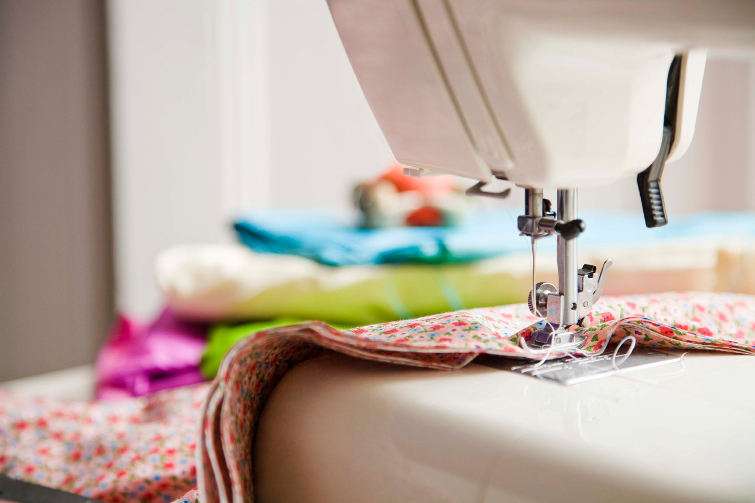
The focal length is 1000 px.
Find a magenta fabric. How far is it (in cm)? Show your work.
Pixel: (149, 356)
Opposite edges: (96, 375), (206, 336)
Size in the image = √((206 − 96)² + (375 − 336)²) = 117 px
Physical size ≈ 8.6 cm
Distance = focal length × physical size ÷ size in the image = 1000 × 8.6 ÷ 117 = 73.5 cm
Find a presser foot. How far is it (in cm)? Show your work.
Pixel: (554, 341)
Opposite edges: (524, 342), (587, 338)
Size in the image = √((587 − 524)² + (342 − 338)²) = 63 px
Physical size ≈ 2.7 cm
Distance = focal length × physical size ÷ size in the image = 1000 × 2.7 ÷ 63 = 42.9 cm
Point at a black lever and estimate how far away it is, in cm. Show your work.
Pixel: (660, 162)
Opposite edges: (648, 226), (678, 55)
Size in the image = √((678 − 648)² + (226 − 55)²) = 174 px
Physical size ≈ 7.7 cm
Distance = focal length × physical size ÷ size in the image = 1000 × 7.7 ÷ 174 = 44.3 cm
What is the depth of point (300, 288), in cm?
72.1
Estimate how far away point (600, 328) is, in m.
0.448
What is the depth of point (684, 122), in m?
0.440
